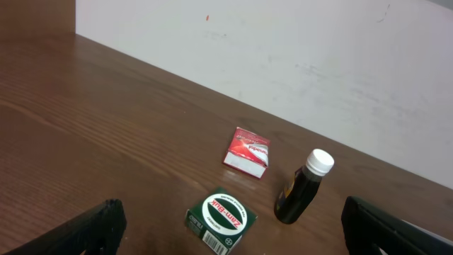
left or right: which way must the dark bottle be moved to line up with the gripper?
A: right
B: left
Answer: B: left
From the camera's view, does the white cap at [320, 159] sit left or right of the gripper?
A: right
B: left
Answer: A: right
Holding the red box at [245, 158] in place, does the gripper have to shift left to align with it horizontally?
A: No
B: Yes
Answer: A: No
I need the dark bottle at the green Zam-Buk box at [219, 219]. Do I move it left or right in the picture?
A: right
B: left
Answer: B: left
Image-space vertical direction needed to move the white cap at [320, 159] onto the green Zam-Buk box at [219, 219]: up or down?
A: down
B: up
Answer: A: down
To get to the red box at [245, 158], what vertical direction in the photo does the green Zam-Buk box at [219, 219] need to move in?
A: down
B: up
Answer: B: up
